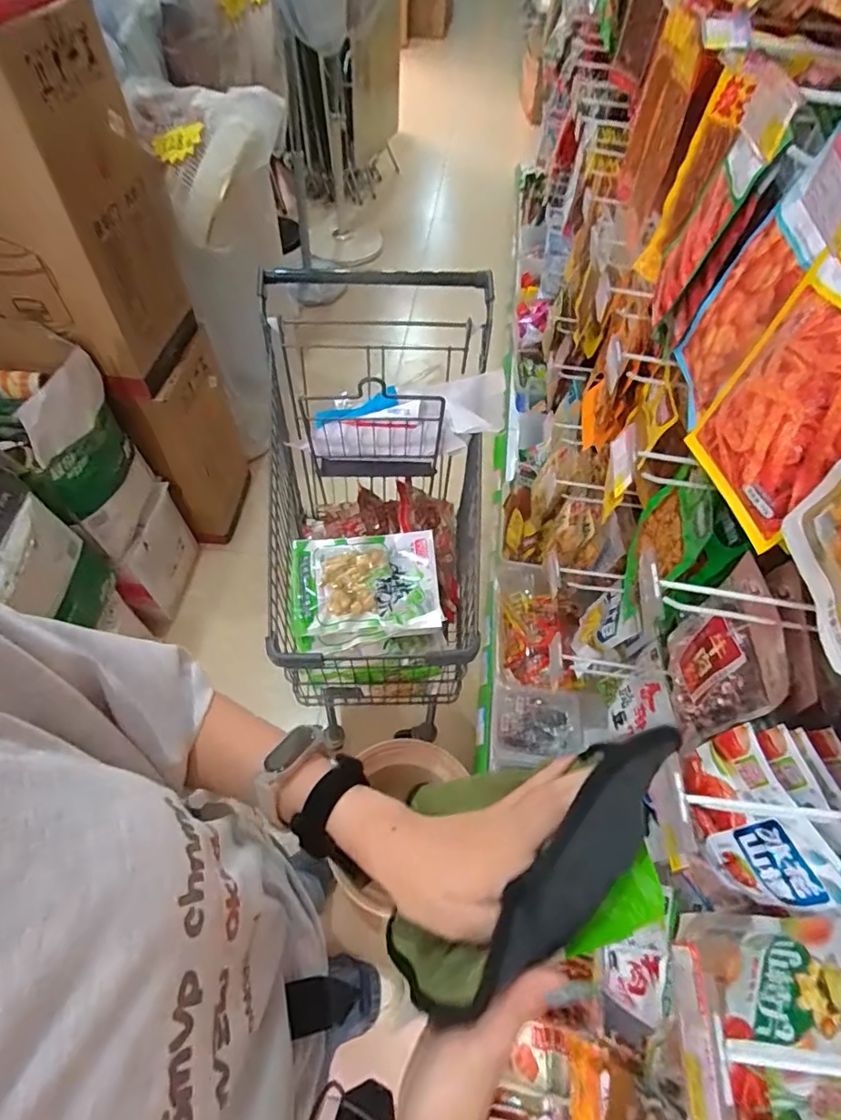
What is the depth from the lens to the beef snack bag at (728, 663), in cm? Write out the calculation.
Opposite edges: (747, 553), (746, 721)
Actual span across the line of sight ≈ 20.5 cm
Span in the image = √((747 - 746)² + (721 - 553)²) = 168 px
Focal length ≈ 520 px
Distance = focal length × actual span / span in the image = 520 × 20.5 / 168 = 63.5 cm
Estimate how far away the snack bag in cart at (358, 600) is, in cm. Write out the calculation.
Opposite edges: (290, 594), (440, 595)
Actual span across the line of sight ≈ 26.4 cm
Span in the image = √((440 - 290)² + (595 - 594)²) = 150 px
Distance = focal length × actual span / span in the image = 520 × 26.4 / 150 = 91.5 cm
